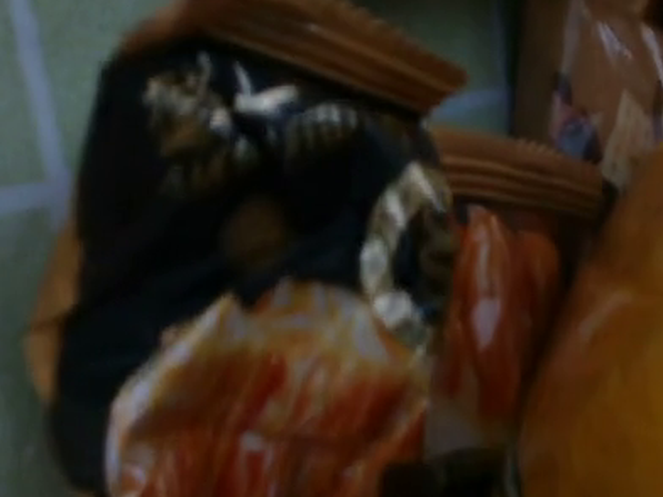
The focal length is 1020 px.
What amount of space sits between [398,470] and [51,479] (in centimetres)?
4.4

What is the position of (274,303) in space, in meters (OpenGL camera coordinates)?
(-0.006, -0.005, -0.102)

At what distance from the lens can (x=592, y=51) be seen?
0.20 metres

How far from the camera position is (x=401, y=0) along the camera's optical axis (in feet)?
0.59

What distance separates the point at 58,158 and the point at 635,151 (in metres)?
0.13

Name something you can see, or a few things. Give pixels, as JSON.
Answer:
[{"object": "brown snack pack", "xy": [266, 381]}]

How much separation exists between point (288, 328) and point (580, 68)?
12.1cm

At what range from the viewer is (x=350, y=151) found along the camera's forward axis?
0.10 metres

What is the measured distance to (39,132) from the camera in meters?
0.12

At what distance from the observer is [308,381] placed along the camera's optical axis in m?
0.10

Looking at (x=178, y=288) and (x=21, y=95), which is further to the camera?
(x=21, y=95)

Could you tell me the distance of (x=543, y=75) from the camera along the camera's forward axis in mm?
200

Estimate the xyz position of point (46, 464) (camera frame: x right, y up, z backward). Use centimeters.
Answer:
(-3.4, -2.6, -12.2)

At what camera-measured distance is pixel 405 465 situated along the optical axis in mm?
108

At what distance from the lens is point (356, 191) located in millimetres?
106

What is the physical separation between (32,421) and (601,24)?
140 mm
